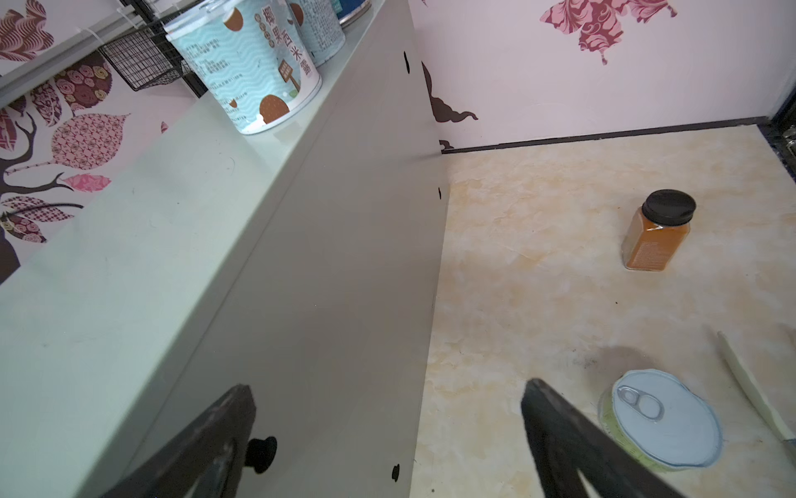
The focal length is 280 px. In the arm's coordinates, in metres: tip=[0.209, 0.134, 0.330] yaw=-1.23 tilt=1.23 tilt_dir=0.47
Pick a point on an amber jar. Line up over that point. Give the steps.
Amber jar: pixel (659, 229)
Where the gripper would land: (481, 474)
Gap right in the picture ~ 0.257 m
Gap up in the picture ~ 0.194 m
Picture right, in the arm's axes = (cos(yaw), sin(yaw)) = (cos(-1.23), sin(-1.23)) = (0.334, -0.942)
Picture up, in the arm's axes = (-sin(yaw), cos(yaw)) = (0.942, 0.334)
Move = gap right * picture right + gap up * picture up = 0.257 * (0.334, -0.942) + 0.194 * (0.942, 0.334) = (0.269, -0.177) m
Goal = tip + move = (0.209, 0.134) + (0.269, -0.177) = (0.478, -0.043) m
Distance to move = sqrt(0.269**2 + (-0.177)**2) = 0.322 m
Lined up to begin with (within 0.02 m)? 0.322 >= 0.02, so no
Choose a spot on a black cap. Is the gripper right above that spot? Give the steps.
Black cap: pixel (670, 206)
Where the gripper would land: (481, 474)
Gap right in the picture ~ 0.269 m
Gap up in the picture ~ 0.207 m
Picture right, in the arm's axes = (cos(yaw), sin(yaw)) = (cos(-1.23), sin(-1.23)) = (0.334, -0.942)
Picture up, in the arm's axes = (-sin(yaw), cos(yaw)) = (0.942, 0.334)
Move = gap right * picture right + gap up * picture up = 0.269 * (0.334, -0.942) + 0.207 * (0.942, 0.334) = (0.285, -0.184) m
Goal = tip + move = (0.209, 0.134) + (0.285, -0.184) = (0.494, -0.050) m
Distance to move = sqrt(0.285**2 + (-0.184)**2) = 0.339 m
Lined up (within 0.02 m)? 0.339 >= 0.02, so no
